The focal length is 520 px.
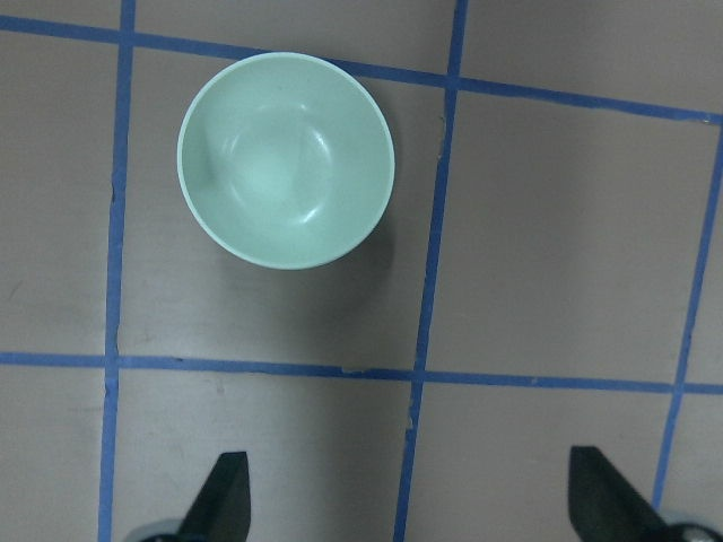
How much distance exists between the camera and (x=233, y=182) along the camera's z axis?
1.253 ft

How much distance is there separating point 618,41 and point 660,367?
0.925 feet

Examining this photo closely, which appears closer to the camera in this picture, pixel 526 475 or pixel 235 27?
pixel 235 27

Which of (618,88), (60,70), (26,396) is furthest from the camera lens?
(618,88)

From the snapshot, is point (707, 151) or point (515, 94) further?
point (707, 151)

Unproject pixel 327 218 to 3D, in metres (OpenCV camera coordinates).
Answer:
(-0.028, -0.041, 0.389)

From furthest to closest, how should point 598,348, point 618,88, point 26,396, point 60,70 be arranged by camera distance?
1. point 598,348
2. point 618,88
3. point 26,396
4. point 60,70

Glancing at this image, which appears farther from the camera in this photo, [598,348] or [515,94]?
[598,348]

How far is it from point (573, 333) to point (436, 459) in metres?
0.159

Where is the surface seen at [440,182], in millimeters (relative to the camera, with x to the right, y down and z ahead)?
(60, -73, 418)

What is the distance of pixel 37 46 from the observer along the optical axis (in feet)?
1.199

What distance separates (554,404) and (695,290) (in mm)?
161

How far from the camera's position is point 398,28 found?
0.398 m

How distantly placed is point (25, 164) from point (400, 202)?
0.276m

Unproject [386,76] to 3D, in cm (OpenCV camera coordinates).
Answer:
(1.7, -15.1, 40.1)

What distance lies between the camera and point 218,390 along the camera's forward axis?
0.414 metres

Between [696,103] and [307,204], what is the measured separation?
0.338 m

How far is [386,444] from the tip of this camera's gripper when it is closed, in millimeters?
293

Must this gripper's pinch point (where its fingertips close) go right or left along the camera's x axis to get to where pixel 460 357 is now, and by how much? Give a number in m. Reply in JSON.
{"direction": "right", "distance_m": 0.068}

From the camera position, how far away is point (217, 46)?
1.252 feet

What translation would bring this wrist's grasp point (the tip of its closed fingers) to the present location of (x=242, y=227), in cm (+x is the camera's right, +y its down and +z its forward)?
(-9.9, -9.0, 20.9)

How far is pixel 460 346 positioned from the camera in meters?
0.438

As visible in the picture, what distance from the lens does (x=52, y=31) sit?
14.39 inches

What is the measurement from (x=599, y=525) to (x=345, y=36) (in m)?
0.365

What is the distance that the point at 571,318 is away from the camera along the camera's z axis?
0.449 metres

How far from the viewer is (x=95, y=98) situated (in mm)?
375

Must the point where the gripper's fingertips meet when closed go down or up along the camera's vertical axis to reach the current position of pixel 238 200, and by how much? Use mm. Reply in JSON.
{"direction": "up", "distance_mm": 111}
